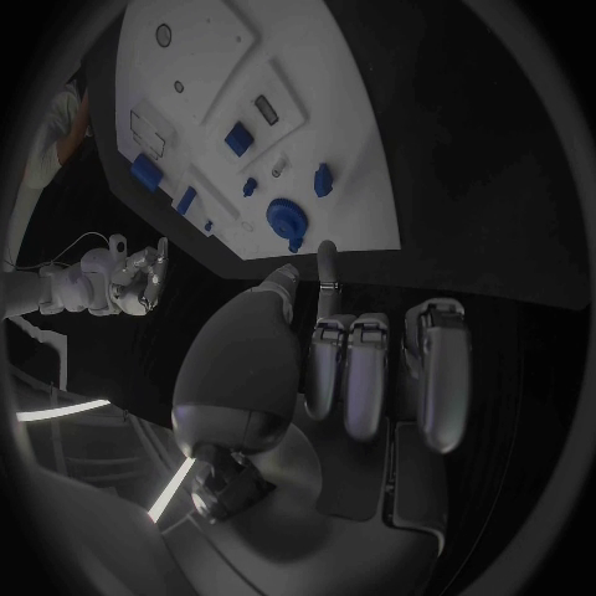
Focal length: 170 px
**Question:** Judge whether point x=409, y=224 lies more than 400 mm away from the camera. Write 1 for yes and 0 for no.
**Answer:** 0

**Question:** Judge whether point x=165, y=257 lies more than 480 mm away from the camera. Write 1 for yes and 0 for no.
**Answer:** 0

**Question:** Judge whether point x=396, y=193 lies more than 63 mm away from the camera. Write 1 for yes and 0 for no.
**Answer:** 1

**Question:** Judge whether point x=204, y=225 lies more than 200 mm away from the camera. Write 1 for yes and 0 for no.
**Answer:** 1

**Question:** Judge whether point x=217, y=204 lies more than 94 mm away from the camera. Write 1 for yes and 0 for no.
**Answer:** 1

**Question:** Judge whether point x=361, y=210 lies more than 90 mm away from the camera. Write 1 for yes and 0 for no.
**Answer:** 1

